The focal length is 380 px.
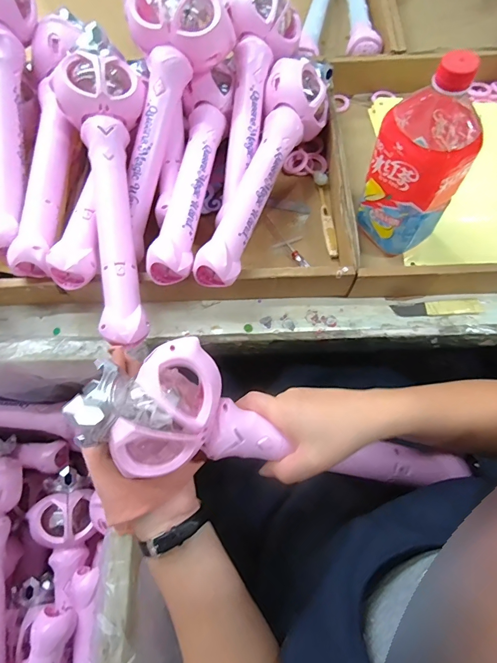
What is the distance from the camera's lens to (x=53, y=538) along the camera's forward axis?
20.60 inches

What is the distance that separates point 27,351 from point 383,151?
0.447 metres

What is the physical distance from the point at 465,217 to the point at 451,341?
0.583 ft

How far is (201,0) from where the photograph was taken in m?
0.430

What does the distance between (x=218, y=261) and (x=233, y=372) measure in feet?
0.739

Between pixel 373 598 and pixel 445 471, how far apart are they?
15.9 centimetres

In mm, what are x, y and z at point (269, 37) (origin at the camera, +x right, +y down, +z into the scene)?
(27, -381, 492)

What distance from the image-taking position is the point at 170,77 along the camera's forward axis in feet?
1.451

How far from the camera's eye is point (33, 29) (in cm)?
46.2

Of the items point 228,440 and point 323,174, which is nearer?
point 228,440

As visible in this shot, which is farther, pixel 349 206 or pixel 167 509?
pixel 349 206

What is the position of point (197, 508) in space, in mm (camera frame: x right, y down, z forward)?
(-44, 154, 329)

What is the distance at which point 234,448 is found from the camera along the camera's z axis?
12.25 inches

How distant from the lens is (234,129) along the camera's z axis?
0.497 m

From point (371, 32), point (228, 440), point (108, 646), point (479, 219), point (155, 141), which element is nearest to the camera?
point (228, 440)

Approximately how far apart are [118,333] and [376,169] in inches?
12.88

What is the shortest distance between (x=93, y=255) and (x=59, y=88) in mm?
195

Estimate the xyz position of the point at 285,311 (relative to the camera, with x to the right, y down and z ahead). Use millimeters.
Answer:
(47, -25, 478)

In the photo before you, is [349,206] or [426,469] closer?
[426,469]

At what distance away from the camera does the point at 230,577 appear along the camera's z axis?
0.323 meters

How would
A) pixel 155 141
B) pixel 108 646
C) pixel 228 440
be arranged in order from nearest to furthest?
pixel 228 440
pixel 108 646
pixel 155 141

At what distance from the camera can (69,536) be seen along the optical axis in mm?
527

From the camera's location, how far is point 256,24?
48.4 centimetres
